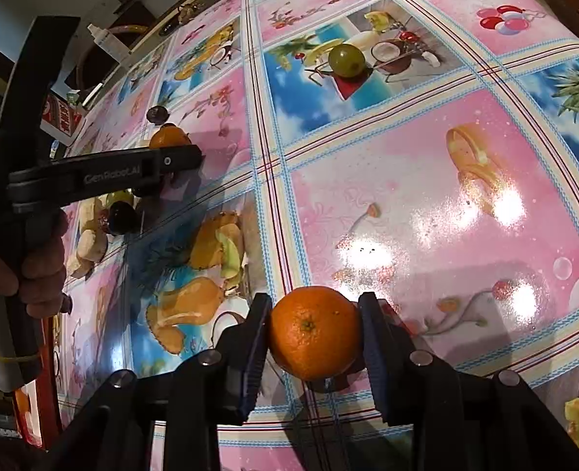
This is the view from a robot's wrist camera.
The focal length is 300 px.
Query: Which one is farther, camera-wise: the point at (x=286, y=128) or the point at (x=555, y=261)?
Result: The point at (x=286, y=128)
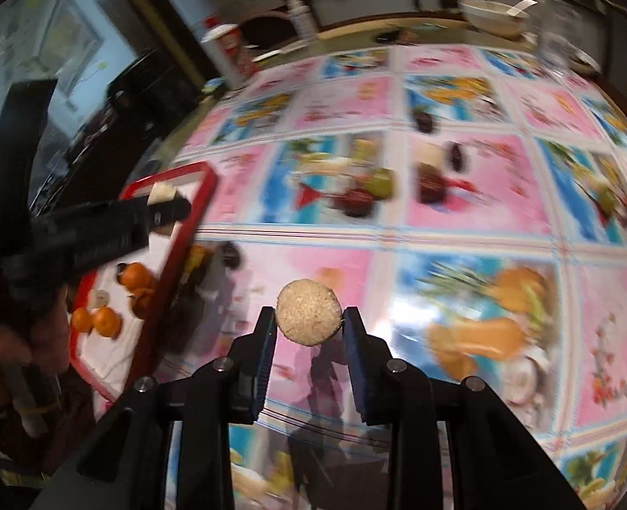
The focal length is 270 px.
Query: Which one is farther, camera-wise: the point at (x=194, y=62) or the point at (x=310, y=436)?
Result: The point at (x=194, y=62)
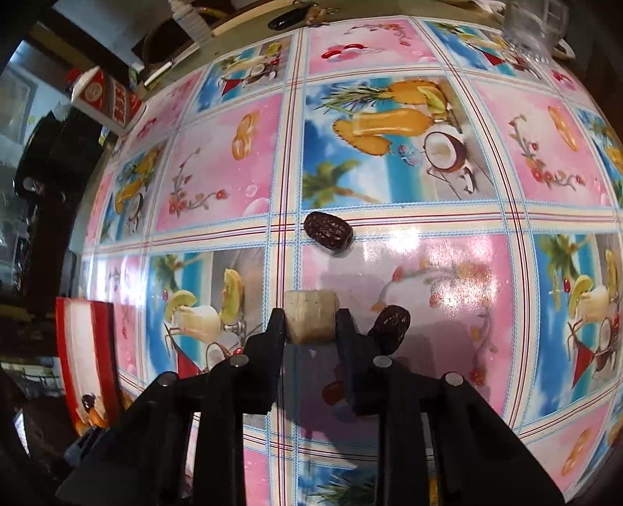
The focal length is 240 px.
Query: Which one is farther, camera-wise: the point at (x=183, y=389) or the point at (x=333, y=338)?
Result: The point at (x=333, y=338)
